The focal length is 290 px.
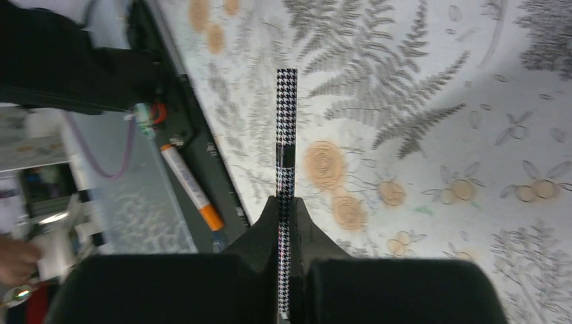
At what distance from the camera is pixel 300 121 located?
0.241 metres

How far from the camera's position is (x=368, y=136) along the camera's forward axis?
204 mm

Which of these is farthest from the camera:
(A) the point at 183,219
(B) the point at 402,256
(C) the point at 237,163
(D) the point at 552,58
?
(A) the point at 183,219

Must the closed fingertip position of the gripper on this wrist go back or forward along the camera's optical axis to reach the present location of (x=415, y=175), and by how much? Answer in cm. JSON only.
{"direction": "forward", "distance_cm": 3.9}

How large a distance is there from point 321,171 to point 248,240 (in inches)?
6.08

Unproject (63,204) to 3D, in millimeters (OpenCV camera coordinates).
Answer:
(-1446, 254, 1854)

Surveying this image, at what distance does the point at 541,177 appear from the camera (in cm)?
14.7

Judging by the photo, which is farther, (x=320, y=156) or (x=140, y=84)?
(x=140, y=84)

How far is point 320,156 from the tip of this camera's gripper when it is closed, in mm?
93

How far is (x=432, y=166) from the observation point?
7.10 inches

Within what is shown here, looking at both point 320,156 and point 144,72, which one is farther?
point 144,72

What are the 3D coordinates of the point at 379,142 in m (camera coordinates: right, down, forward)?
(0.062, -0.016, 0.200)

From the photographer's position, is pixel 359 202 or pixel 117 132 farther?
pixel 117 132

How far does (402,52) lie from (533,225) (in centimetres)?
12.0

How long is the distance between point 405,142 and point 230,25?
0.645ft

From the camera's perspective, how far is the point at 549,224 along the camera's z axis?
0.148 m

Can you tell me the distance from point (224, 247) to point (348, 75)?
24.2 centimetres

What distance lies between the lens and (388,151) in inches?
7.76

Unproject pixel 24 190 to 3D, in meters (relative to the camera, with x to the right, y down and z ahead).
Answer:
(-1.752, 0.164, 1.913)

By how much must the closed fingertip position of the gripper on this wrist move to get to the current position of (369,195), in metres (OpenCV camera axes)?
(0.060, 0.004, 0.062)

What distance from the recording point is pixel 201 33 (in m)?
0.306

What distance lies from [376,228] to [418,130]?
76mm

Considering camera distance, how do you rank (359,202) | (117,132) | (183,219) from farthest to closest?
1. (117,132)
2. (183,219)
3. (359,202)

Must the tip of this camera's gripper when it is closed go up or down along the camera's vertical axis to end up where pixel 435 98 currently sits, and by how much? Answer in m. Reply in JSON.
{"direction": "up", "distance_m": 0.058}

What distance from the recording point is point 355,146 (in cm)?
21.3

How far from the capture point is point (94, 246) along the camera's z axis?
660mm
